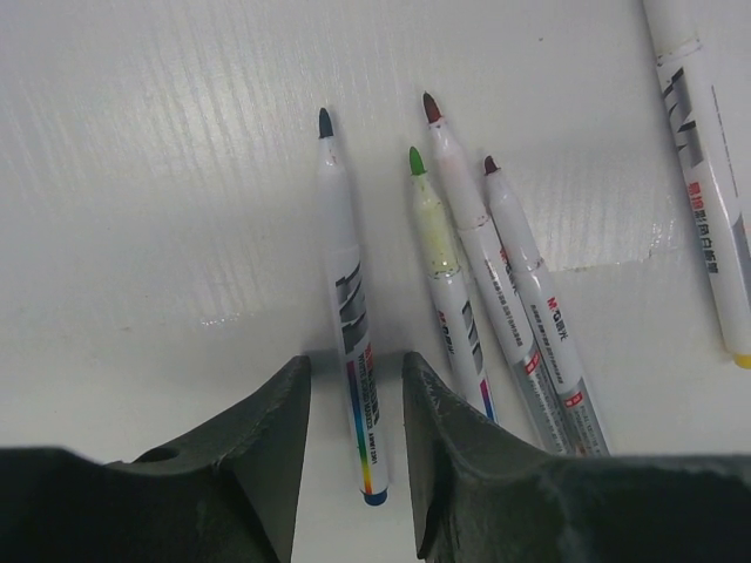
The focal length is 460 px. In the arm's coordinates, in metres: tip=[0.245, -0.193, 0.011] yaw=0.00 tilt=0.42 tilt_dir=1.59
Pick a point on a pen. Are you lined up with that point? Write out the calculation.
Pen: at (340, 237)
Spot straight below the gripper: (356, 362)
Gap right in the picture ≈ -0.004 m
Gap up in the picture ≈ 0.044 m
Picture right, in the arm's axes = (cos(yaw), sin(yaw)) = (cos(0.00), sin(0.00)) = (1.000, 0.000)
Picture up, in the arm's axes = (-sin(yaw), cos(yaw)) = (0.000, 1.000)
Move = gap right * picture right + gap up * picture up = -0.004 * (1.000, 0.000) + 0.044 * (0.000, 1.000) = (-0.004, 0.044) m
New position = tip + move = (0.245, -0.193) + (-0.004, 0.044) = (0.241, -0.149) m
Length of the move = sqrt((-0.004)^2 + 0.044^2) = 0.044 m
Lined up (within 0.02 m)? 0.044 >= 0.02, so no
